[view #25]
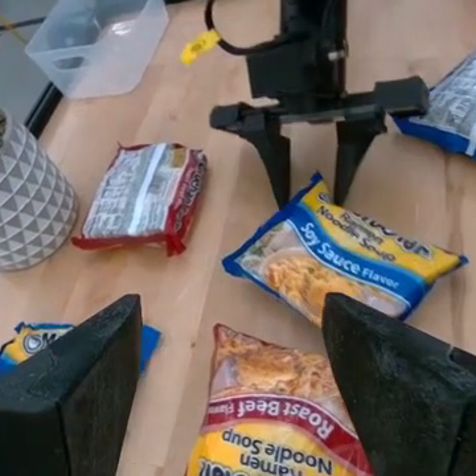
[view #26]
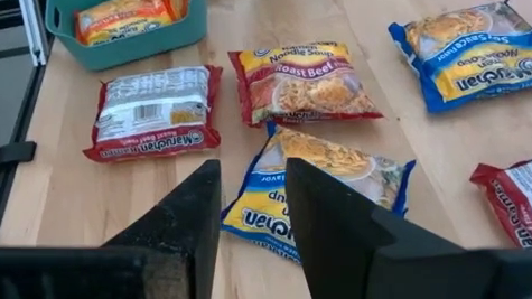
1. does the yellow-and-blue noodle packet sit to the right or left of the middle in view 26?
right
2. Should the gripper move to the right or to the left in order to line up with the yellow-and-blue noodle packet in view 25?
right
